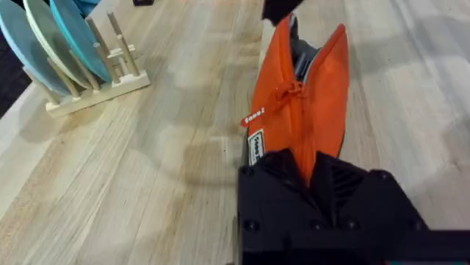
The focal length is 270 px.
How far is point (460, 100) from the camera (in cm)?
32.0
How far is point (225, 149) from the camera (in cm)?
29.2
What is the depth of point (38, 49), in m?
0.276
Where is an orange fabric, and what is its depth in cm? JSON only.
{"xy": [297, 109], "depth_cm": 19.8}
